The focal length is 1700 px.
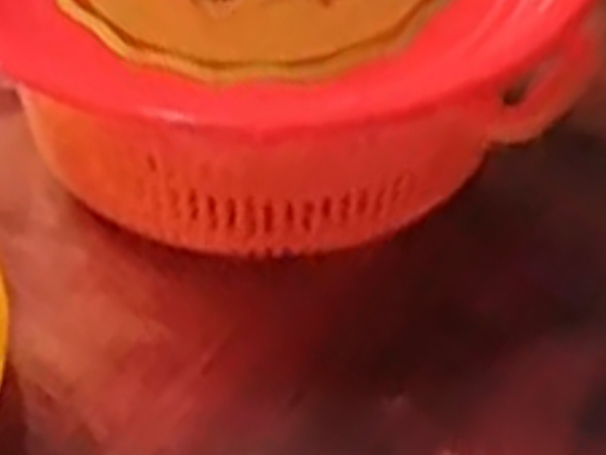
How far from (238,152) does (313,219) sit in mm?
42

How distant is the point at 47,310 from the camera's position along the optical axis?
23.92 inches

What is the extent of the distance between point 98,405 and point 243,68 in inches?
4.96

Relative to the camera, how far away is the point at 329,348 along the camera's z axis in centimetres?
58.3

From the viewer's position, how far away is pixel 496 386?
581 millimetres

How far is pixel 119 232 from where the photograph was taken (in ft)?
2.082

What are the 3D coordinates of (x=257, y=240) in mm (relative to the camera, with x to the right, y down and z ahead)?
(-16, 5, 612)

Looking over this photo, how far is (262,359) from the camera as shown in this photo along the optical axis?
1.895 ft

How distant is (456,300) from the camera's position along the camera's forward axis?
1.967ft

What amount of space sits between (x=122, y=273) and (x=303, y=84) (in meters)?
0.097

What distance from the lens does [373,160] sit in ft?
1.929

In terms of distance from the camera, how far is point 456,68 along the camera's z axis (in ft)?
1.939

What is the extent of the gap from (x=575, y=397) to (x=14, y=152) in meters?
0.242

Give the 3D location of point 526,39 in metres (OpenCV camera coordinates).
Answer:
(0.078, -0.066, 0.591)

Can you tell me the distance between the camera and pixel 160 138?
57.5cm

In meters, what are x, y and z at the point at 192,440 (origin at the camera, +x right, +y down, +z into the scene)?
(-0.036, 0.069, 0.556)
